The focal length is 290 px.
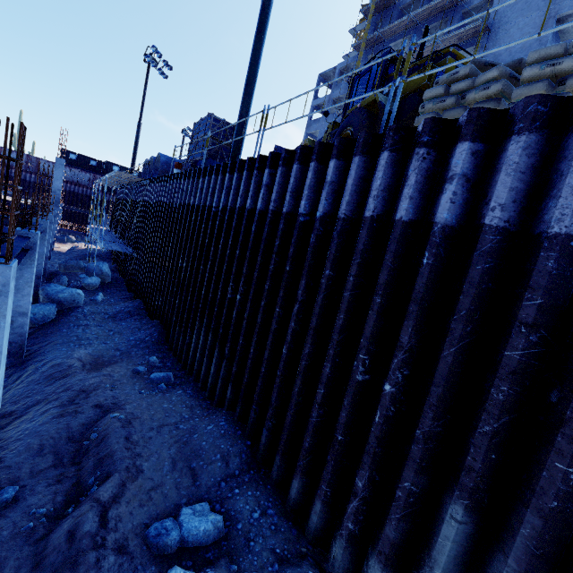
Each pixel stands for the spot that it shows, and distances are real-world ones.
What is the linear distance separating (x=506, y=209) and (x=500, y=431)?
6.81 feet

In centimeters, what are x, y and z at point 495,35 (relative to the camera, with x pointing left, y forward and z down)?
(-1806, 2475, -2169)

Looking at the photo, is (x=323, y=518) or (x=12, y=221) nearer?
(x=323, y=518)

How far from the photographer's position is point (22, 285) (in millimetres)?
8469

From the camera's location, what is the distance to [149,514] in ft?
13.6

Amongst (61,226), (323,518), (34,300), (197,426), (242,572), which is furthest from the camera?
(61,226)

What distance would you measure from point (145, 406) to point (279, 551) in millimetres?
4131

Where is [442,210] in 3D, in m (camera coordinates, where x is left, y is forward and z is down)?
(-1.74, 3.19, -0.84)

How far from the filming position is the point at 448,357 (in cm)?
298

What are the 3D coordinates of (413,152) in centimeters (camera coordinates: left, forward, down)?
(-159, 361, -168)

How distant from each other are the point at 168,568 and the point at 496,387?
4.36m

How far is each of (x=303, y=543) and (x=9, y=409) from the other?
737 centimetres

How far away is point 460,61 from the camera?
3.55 metres

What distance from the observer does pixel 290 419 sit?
477 cm

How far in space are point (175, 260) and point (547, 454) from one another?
425 inches

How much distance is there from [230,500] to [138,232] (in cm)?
1564

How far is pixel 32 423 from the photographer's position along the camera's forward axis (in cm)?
612

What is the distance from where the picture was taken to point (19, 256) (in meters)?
7.25

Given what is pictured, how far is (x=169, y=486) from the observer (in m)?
4.63

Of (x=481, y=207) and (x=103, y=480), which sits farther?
(x=103, y=480)

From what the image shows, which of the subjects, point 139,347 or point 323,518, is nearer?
point 323,518

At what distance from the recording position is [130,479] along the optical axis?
15.1ft

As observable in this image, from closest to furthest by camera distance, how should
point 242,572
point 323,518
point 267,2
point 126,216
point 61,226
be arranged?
point 242,572 → point 323,518 → point 267,2 → point 126,216 → point 61,226
